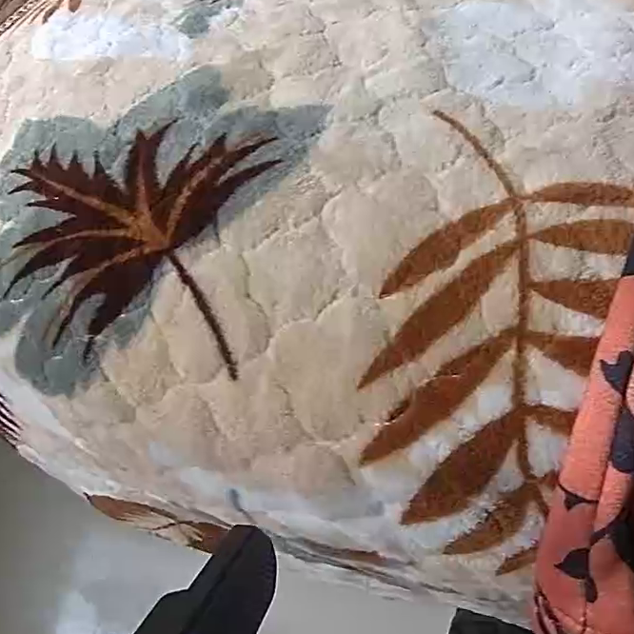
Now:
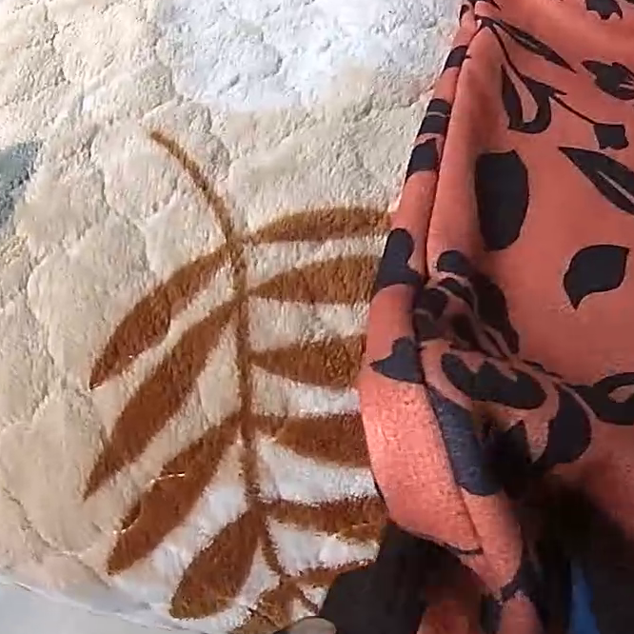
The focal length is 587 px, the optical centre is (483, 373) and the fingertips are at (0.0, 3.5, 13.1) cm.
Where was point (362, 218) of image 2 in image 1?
[617, 193]
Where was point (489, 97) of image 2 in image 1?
out of view
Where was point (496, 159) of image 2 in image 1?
out of view
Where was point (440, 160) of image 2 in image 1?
out of view
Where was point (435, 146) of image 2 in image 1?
out of view
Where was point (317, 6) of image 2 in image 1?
[556, 31]
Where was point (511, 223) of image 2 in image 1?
out of view
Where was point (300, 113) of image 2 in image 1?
[559, 111]
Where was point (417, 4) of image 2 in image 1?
out of view
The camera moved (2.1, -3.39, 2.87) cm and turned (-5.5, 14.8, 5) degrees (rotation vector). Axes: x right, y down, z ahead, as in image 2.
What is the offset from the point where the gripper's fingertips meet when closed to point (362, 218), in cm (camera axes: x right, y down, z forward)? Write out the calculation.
In image 1: (617, 193)
Lens distortion: small
Without the rotation = (617, 193) rotated by (5.5, -14.8, -5) degrees = (446, 129)
Parallax in y = 129 - 218 = -89 px
Pixels from centre = 129 - 373 = -244 px
Depth = (focal length · move down - pixels from centre · move ahead) / parallax = (587 · (-3.39) - (-244) · 2.87) / (-89) = (-1989.93 - (-700.28)) / (-89) = -1289.65 / (-89) = 14.5 cm
Right of the camera ≈ -3.1 cm
Down from the camera ≈ -4.0 cm
From the fingertips = (right, down, depth) - fingertips = (-3.1, -4.0, 14.5) - (0.0, 3.5, 13.1) = (-3.1, -7.5, 1.4) cm
Between the fingers? no
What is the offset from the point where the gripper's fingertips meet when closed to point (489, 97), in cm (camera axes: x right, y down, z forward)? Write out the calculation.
In image 1: out of view, so can't triangulate
Depth ≈ 14.9 cm
Right of the camera ≈ 0.2 cm
Down from the camera ≈ -7.6 cm
From the fingertips = (right, down, depth) - fingertips = (0.2, -7.6, 14.9) - (0.0, 3.5, 13.1) = (0.2, -11.1, 1.8) cm
Between the fingers? no
